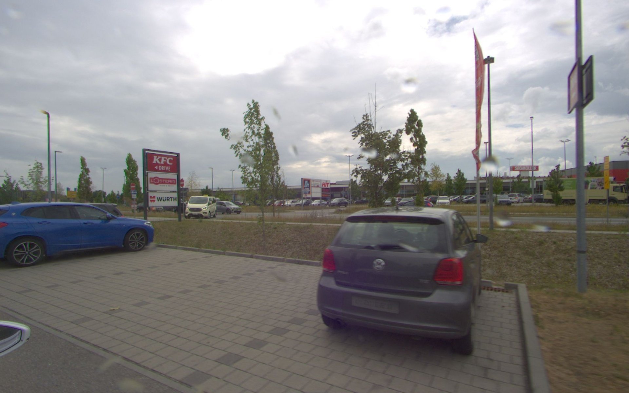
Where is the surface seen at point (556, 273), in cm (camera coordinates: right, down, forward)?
(800, 227, 1066)

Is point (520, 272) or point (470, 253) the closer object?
point (470, 253)

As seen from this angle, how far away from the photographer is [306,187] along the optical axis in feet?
160

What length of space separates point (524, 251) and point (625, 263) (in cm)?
274

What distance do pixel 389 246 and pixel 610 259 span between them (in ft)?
38.0

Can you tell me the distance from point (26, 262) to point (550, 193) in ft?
166

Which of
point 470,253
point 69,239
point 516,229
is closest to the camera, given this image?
point 470,253

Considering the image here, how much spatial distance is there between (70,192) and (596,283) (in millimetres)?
82930

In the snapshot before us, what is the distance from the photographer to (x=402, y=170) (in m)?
10.7

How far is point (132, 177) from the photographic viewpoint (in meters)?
36.1

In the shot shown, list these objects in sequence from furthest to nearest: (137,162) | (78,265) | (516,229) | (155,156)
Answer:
1. (137,162)
2. (155,156)
3. (516,229)
4. (78,265)

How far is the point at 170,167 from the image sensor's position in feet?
68.2

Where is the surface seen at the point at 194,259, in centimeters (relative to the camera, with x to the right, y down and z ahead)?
(-326, 147, 870)

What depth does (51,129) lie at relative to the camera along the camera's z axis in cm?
1695

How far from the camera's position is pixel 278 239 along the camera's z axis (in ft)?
54.2

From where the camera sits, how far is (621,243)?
11046mm

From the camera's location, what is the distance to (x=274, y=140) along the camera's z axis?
81.5 ft

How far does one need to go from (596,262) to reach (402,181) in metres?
6.82

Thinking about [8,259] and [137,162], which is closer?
[8,259]

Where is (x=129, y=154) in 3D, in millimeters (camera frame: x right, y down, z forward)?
(-20882, -5198, 36248)

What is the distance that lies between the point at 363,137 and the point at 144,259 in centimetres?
799

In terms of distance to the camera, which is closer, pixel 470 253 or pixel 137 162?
pixel 470 253

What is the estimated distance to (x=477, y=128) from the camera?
959 cm
